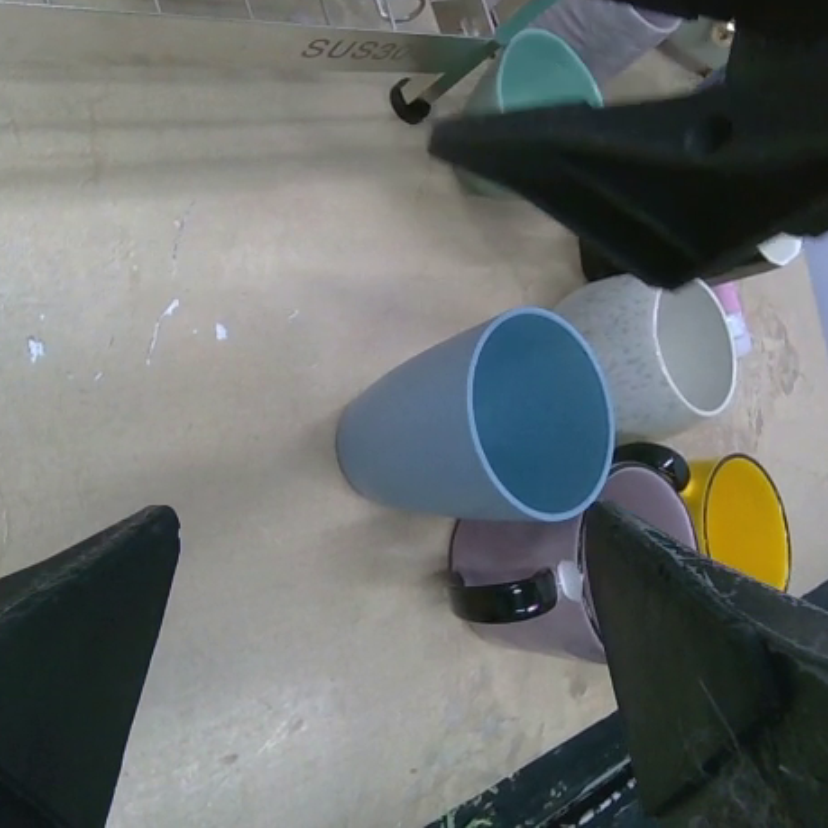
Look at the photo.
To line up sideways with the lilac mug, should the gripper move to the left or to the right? Right
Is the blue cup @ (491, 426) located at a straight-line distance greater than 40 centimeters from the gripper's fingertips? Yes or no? No
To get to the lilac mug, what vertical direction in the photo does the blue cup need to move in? Down
